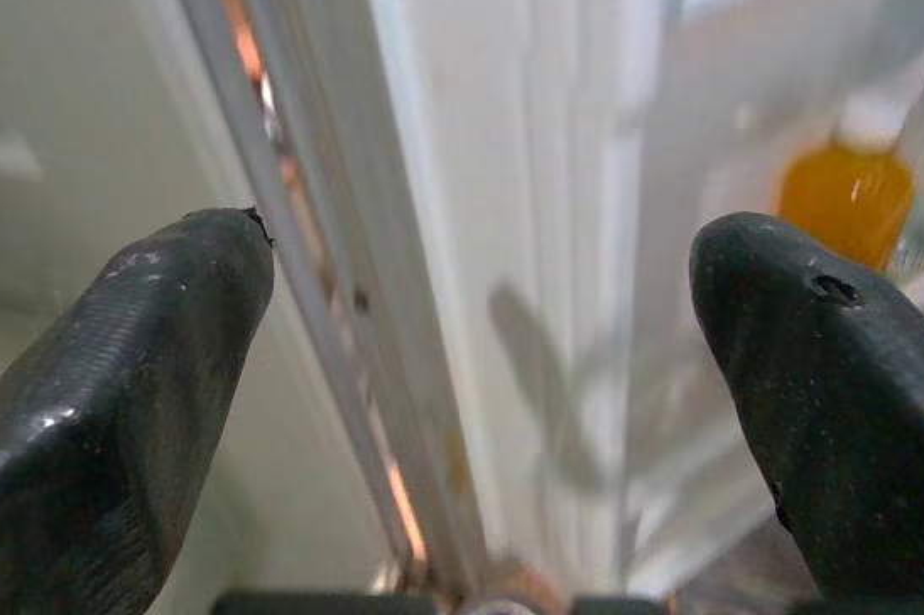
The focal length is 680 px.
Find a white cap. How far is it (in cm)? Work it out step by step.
Pixel: (869, 124)
Endpoints: (859, 149), (882, 96)
Span in the image = sqrt((882 - 859)^2 + (149 - 96)^2) = 58 px
Physical span ≈ 2.8 cm
Distance = focal length * physical span / span in the image = 680 * 2.8 / 58 = 32.8 cm
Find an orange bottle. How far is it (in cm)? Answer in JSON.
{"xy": [847, 193], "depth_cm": 36.0}
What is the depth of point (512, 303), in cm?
24.7
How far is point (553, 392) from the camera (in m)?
0.268
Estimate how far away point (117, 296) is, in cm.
6.9
